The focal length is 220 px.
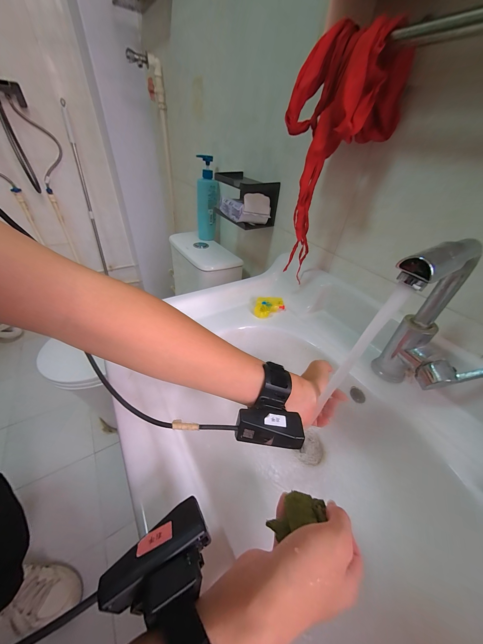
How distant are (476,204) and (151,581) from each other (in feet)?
1.712

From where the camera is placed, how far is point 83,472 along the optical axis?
2.952ft

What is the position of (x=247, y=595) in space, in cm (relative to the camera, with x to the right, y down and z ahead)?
(0.4, 17.8, 14.5)

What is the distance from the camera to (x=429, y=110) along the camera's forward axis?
1.008ft

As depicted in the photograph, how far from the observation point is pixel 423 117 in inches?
12.51

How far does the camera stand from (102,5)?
95.1 cm

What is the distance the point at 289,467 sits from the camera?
38.7cm

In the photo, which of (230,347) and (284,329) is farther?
(284,329)

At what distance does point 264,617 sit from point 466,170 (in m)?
0.520

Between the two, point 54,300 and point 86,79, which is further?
point 86,79

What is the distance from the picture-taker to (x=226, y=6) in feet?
1.916

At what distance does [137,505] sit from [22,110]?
6.252 ft

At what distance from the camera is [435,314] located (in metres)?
0.313

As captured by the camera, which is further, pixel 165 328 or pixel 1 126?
pixel 1 126

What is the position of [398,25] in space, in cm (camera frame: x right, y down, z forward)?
(19.5, -36.7, 27.6)

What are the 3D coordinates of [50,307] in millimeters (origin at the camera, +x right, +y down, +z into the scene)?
(-152, -12, 177)

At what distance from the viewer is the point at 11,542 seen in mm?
577

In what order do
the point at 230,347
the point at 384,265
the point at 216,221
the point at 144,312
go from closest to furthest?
the point at 144,312, the point at 230,347, the point at 384,265, the point at 216,221

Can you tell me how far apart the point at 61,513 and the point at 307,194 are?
124.6cm

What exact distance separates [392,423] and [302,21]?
30.50 inches

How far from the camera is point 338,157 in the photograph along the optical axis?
43.4 cm

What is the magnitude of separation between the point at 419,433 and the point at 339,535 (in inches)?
9.37

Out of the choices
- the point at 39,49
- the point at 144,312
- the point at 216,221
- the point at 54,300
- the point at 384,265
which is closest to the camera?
the point at 54,300
